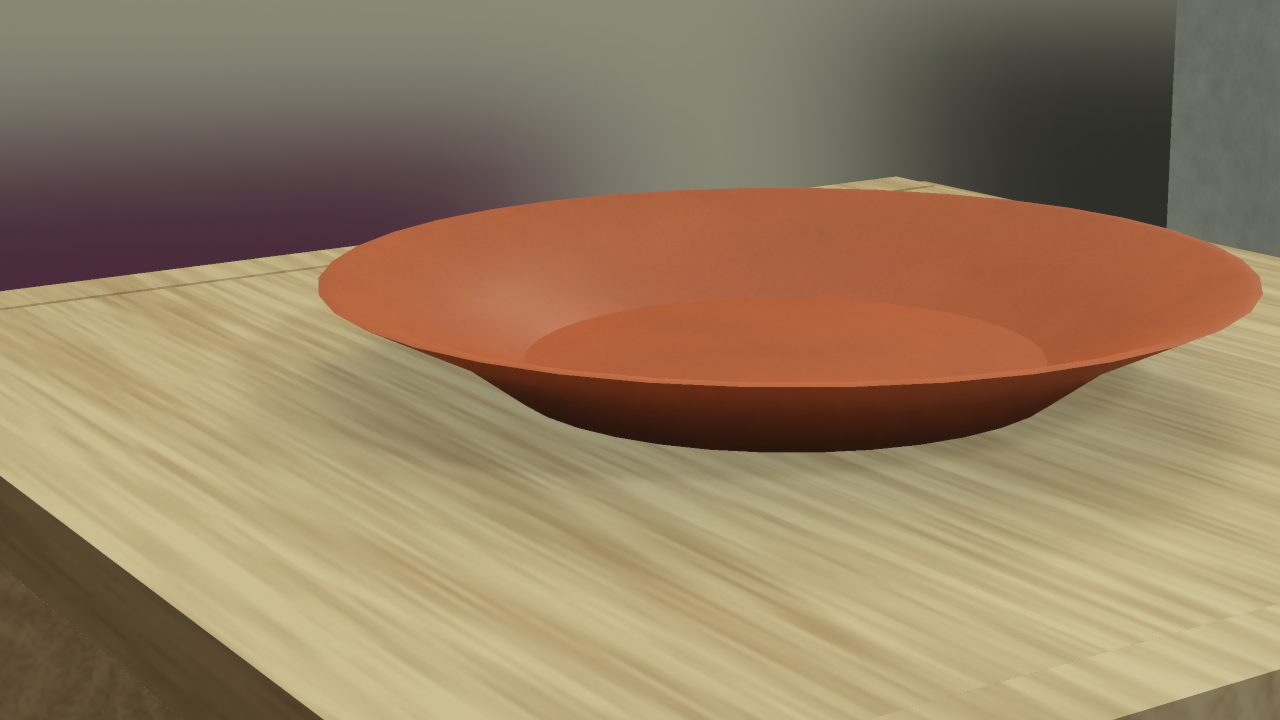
1. Depth of the plate near column 789, row 310 from the viewer?
1: 50 cm 2: 25 cm 3: 6 cm 4: 12 cm
1
2. Depth of the spot at pixel column 329, row 638 from the viewer?
1: 142 cm 2: 32 cm 3: 68 cm
2
3. Depth of the spot at pixel column 326, row 362 from the viewer?
1: 95 cm 2: 47 cm
2
4. Depth of the spot at pixel column 306, row 607 from the viewer?
1: 15 cm 2: 34 cm
2
5. Depth of the spot at pixel column 742, row 629 from the viewer?
1: 50 cm 2: 78 cm 3: 32 cm
3
6. Depth of the spot at pixel column 1095, row 628 from the viewer?
1: 32 cm 2: 21 cm
1
